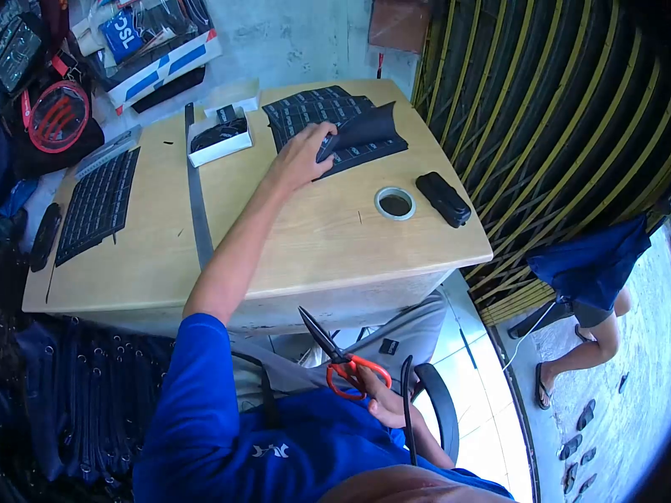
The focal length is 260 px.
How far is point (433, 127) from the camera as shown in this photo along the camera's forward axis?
94.1 centimetres

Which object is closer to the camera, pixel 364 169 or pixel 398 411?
pixel 398 411

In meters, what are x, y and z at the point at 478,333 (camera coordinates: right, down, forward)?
(0.682, 0.378, 1.032)

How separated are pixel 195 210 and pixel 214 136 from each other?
0.183 meters

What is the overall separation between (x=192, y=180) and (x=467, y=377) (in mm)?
1340

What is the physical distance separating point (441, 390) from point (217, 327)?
1.509ft

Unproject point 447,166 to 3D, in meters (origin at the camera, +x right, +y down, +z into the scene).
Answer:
(0.219, -0.164, 0.447)

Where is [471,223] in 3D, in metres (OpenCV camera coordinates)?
(0.230, -0.046, 0.390)

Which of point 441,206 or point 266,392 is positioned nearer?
point 441,206

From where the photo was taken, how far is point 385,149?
463 millimetres

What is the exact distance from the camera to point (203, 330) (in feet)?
0.828

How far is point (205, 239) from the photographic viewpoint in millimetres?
382

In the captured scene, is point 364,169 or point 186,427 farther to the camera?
point 364,169

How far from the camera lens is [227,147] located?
0.449 meters

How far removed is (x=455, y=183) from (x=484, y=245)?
0.122 metres

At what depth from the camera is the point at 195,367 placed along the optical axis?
0.678 ft

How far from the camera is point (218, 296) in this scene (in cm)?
29.9

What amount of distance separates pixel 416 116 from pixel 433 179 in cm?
21.4

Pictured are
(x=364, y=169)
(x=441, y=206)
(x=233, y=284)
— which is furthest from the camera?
(x=364, y=169)

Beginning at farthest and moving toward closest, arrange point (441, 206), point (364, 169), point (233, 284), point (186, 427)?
point (364, 169), point (441, 206), point (233, 284), point (186, 427)

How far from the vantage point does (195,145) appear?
0.459 meters

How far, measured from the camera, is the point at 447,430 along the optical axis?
38.9cm

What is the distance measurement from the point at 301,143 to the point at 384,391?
39.6cm
